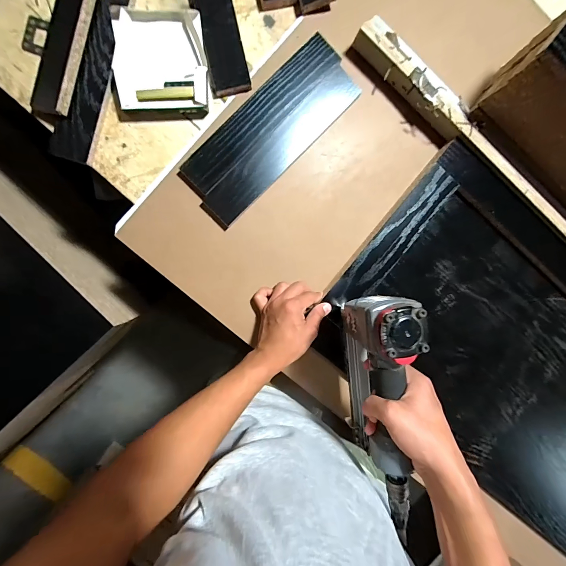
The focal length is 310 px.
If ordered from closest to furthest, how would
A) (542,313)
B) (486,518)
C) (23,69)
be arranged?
(486,518) → (23,69) → (542,313)

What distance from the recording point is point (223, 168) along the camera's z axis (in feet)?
1.516

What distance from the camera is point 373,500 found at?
13.21 inches

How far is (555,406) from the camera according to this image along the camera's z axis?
557 mm

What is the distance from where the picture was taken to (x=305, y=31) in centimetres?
49.3

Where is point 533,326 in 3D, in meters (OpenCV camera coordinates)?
(0.432, 0.075, 0.535)

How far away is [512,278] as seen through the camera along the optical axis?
1.713 feet

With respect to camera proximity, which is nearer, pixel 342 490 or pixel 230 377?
pixel 342 490

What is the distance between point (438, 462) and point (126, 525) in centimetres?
27.9

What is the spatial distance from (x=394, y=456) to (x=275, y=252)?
12.75 inches

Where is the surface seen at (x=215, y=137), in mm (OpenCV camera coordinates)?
(-101, -217, 462)

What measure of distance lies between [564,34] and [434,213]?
0.820 feet

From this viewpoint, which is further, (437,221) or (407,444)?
(437,221)

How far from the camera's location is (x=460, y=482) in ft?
0.938

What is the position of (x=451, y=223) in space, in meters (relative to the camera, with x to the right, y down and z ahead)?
(0.278, -0.097, 0.512)

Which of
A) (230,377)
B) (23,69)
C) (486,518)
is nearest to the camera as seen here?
(486,518)

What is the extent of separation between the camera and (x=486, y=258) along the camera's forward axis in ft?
1.722

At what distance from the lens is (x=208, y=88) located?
46.8 centimetres

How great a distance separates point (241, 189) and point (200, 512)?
1.313 ft

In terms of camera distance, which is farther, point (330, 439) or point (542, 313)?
point (542, 313)

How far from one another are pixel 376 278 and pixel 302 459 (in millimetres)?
285

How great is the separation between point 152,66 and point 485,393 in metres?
0.746

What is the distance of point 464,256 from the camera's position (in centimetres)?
52.1
